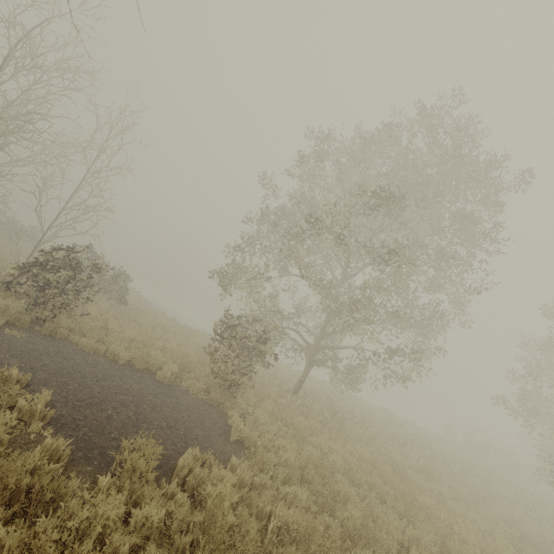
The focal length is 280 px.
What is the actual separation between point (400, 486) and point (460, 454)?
15.0 metres

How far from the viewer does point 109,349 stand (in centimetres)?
939

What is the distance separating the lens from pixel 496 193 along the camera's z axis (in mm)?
11977

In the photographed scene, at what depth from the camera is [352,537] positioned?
5.57 m

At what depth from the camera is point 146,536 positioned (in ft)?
12.5

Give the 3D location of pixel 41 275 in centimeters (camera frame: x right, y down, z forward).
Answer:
(-801, -4, 944)

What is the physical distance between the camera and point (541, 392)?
49.9ft

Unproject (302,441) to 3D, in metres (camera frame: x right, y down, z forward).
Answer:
(0.83, 5.38, 9.04)

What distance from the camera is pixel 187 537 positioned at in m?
3.72

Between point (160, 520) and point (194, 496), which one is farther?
point (194, 496)

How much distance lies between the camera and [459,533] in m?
7.41

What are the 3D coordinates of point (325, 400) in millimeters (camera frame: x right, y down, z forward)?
(2715, 6972, 15656)

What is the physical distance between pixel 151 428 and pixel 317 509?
157 inches

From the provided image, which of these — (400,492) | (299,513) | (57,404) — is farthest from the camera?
(400,492)

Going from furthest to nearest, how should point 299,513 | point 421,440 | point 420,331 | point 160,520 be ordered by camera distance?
1. point 421,440
2. point 420,331
3. point 299,513
4. point 160,520

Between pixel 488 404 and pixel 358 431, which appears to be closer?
pixel 358 431

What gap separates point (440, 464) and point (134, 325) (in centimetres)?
1603

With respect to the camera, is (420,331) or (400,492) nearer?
(400,492)

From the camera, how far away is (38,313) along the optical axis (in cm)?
909

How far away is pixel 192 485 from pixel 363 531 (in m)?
3.35
